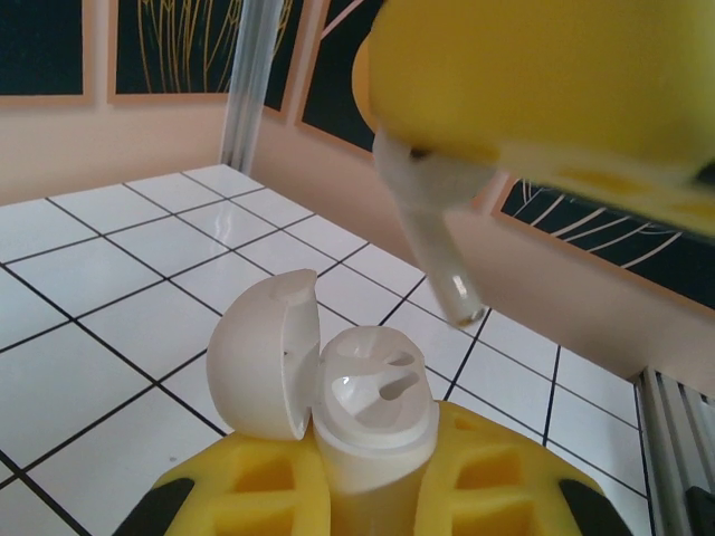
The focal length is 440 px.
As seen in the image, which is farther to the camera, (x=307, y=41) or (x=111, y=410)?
(x=307, y=41)

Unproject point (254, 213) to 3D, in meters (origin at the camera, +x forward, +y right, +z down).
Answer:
(0.634, -0.145, -0.081)

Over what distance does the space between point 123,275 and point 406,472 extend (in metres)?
0.446

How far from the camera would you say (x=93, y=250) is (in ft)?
1.502

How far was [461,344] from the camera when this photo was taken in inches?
20.44

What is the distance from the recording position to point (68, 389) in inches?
12.57

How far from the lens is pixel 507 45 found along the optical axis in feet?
0.139

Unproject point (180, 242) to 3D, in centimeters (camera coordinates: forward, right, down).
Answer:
(51.8, -20.6, -3.3)

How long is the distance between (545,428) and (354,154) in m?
0.472

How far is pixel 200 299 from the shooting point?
0.446m

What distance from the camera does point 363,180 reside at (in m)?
0.709

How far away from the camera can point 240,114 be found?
2.436 feet

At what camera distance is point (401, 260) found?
65.3cm

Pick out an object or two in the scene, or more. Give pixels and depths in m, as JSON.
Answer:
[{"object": "upright white charging case", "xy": [369, 419], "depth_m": 0.071}, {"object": "earbud", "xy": [430, 229], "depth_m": 0.070}]

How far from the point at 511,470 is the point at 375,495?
0.070 ft

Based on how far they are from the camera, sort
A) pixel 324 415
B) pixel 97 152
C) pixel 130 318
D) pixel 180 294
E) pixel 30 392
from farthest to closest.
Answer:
pixel 97 152 → pixel 180 294 → pixel 130 318 → pixel 30 392 → pixel 324 415

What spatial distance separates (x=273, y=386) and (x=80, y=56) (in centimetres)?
57.5

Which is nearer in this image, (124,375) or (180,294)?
(124,375)
